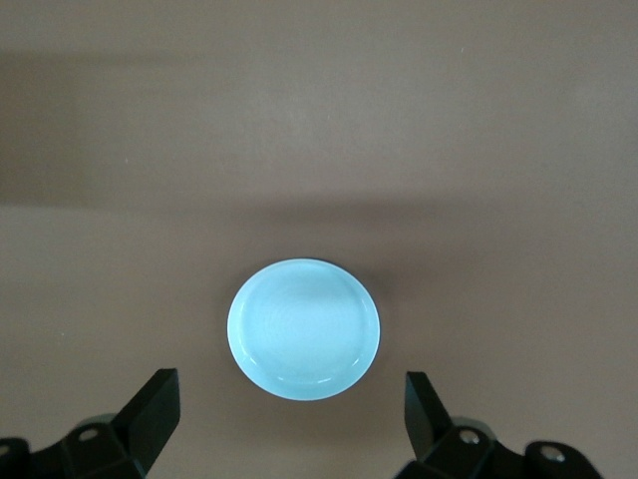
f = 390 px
Tell me whether the jaws would still fall short of the plate @ (304, 329) once pushed 0.13 m along their axis. Reply YES or NO.
=> YES.
Would the tool's pointing direction hit within 0.04 m of the plate @ (304, 329)? Reply YES or NO.
=> NO.
